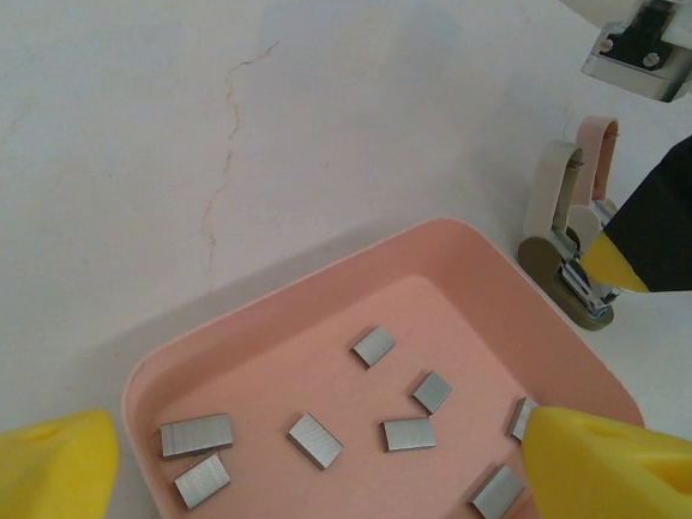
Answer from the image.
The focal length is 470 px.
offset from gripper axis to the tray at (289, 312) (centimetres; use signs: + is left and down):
1, 4
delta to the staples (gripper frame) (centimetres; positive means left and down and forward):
0, 8, 7
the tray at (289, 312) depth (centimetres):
20
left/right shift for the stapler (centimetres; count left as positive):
-13
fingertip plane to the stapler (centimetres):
18
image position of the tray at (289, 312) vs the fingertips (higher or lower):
higher
